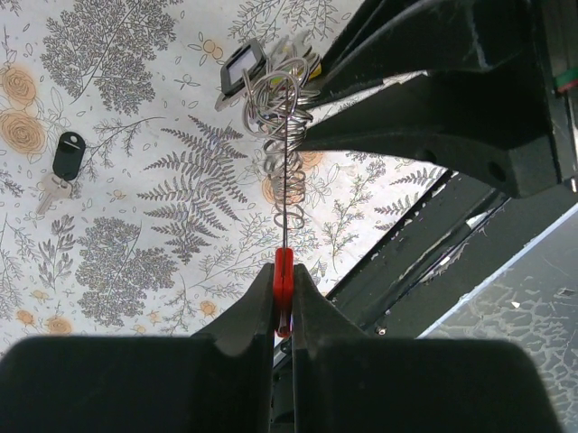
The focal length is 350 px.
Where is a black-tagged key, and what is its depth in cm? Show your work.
Pixel: (70, 148)
Edge pixels: (55, 152), (81, 159)
Span in pixels = √((81 - 55)² + (159 - 152)²) = 27 px
Real span ≈ 2.3 cm
Depth = focal length · real span / span in pixels = 350 · 2.3 / 27 = 29.8 cm
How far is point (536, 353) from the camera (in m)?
0.437
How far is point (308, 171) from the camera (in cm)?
32.4
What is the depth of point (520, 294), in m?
0.389
